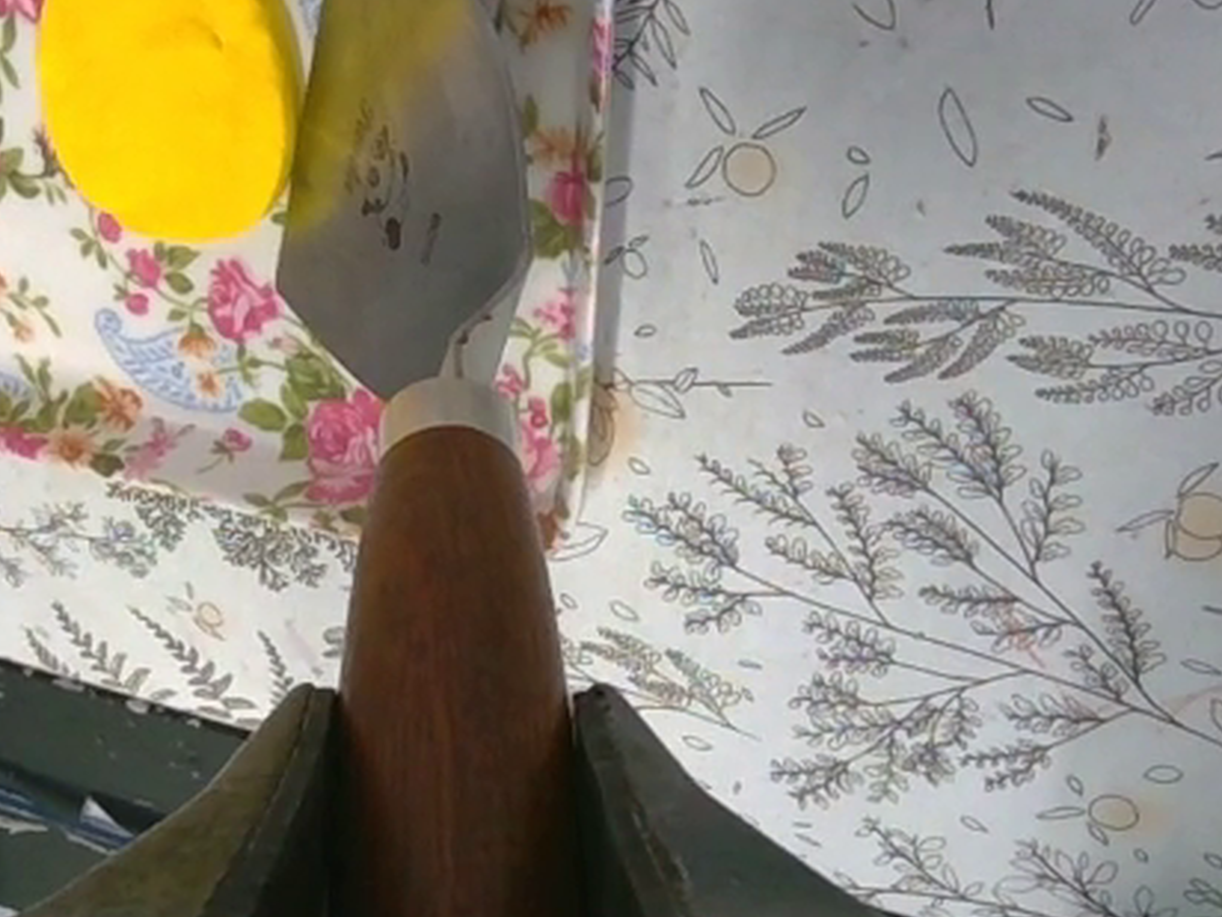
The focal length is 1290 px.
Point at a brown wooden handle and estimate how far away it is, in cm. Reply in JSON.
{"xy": [455, 891], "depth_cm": 10.8}
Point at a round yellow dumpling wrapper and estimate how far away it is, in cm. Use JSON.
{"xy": [167, 25], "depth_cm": 24.5}
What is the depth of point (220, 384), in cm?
29.6
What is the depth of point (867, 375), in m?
0.23
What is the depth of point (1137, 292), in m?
0.21
